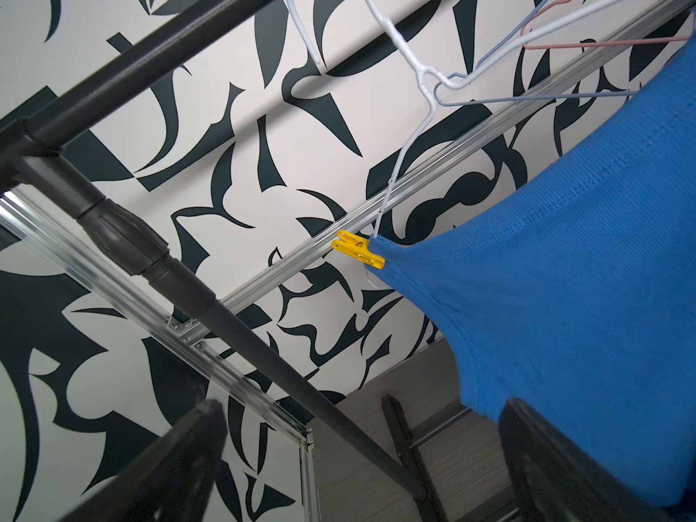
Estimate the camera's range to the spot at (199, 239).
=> 526 mm
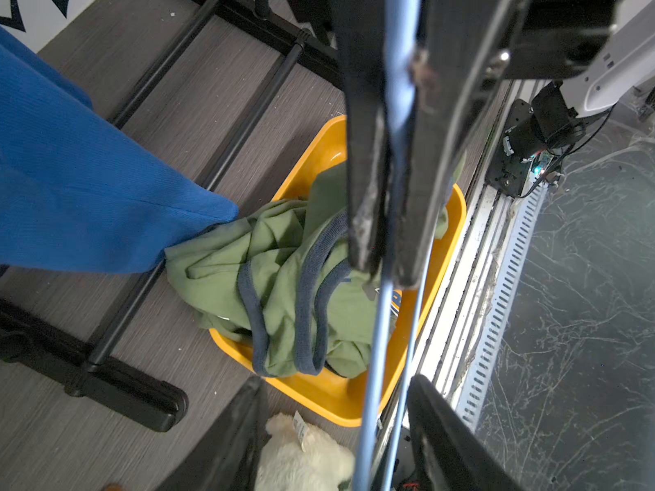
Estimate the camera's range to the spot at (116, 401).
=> 321 mm
